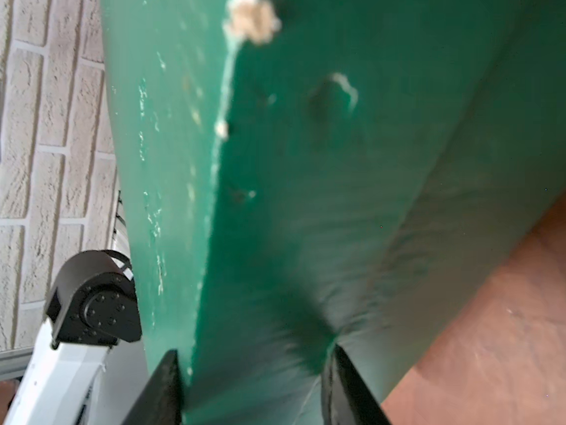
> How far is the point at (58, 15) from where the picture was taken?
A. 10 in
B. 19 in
B
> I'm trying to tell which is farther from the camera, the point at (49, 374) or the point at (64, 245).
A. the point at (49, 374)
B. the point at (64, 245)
B
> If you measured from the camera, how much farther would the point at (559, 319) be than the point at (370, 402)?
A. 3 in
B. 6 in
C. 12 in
A
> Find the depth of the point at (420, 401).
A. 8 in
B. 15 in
A
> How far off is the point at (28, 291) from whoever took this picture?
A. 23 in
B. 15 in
A
